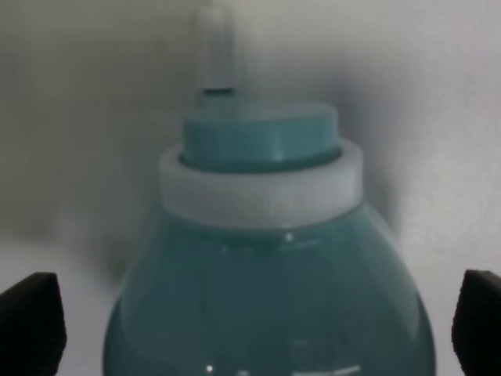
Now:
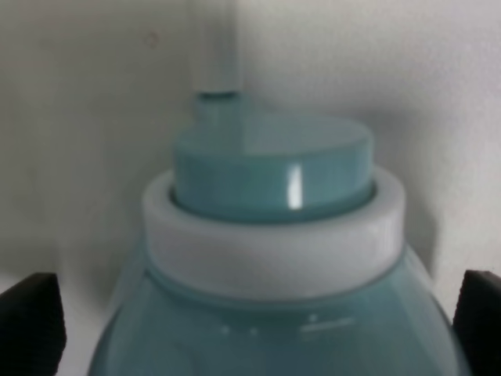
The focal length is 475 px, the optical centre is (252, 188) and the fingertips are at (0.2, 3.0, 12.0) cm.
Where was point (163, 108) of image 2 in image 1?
[172, 107]
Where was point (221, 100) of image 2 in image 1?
[221, 95]
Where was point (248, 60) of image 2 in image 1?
[243, 65]
